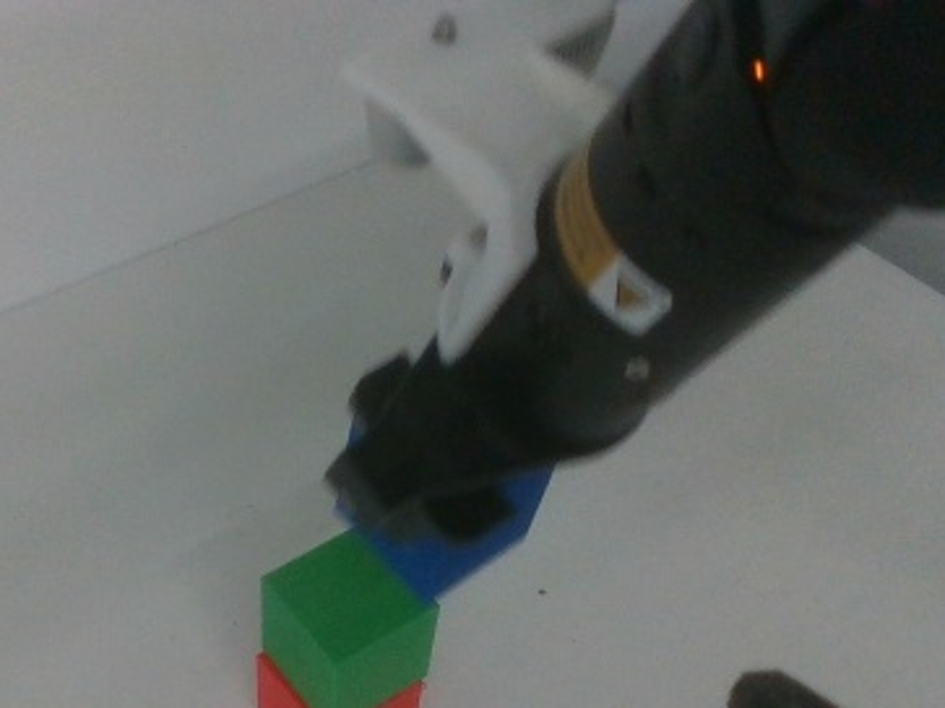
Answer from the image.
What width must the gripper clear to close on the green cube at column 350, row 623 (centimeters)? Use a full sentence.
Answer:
The physical width of the green cube at column 350, row 623 comes out to 5.9 cm.
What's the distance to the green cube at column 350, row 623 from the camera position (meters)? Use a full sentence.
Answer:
Relative to the camera, the green cube at column 350, row 623 sits at a depth of 0.441 m.
